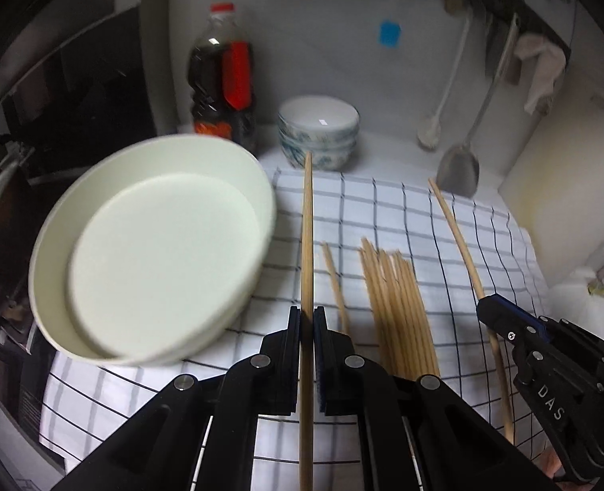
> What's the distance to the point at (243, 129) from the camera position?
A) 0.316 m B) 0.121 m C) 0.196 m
A)
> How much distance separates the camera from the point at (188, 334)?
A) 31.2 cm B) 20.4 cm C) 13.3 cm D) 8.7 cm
C)
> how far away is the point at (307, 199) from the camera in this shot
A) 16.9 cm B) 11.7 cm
A)
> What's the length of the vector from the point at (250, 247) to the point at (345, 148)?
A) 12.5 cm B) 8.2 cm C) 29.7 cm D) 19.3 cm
D)
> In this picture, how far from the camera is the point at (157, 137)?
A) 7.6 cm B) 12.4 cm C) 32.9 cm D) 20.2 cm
C)
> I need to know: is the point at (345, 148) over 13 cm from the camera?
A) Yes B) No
A)
